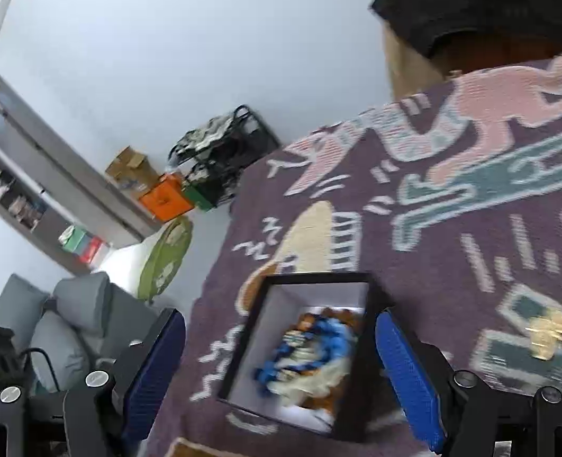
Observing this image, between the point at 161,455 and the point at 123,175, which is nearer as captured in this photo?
the point at 161,455

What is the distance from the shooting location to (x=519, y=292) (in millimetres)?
189

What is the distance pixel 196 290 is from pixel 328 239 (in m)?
1.58

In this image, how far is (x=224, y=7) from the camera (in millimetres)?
1358

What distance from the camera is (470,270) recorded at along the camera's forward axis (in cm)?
22.6

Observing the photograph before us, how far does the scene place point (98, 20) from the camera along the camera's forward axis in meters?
1.45

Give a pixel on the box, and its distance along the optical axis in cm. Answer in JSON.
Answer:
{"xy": [355, 400], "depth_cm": 18.3}

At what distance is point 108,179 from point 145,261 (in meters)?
0.76

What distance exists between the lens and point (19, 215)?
8.714 ft

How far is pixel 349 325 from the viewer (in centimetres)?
23.9

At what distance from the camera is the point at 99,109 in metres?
2.02

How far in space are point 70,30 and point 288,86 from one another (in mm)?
1512

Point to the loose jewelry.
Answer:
[551,330]

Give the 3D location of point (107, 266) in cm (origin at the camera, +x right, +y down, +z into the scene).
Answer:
(-179.1, 39.4, 302.6)

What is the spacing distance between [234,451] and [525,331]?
254mm

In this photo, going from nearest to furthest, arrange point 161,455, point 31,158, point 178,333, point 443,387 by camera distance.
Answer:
point 443,387 < point 178,333 < point 161,455 < point 31,158

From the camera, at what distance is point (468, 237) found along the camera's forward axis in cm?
24.5

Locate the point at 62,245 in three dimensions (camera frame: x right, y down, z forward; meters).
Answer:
(-2.363, 0.183, 2.965)

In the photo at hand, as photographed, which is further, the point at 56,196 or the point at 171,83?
the point at 56,196
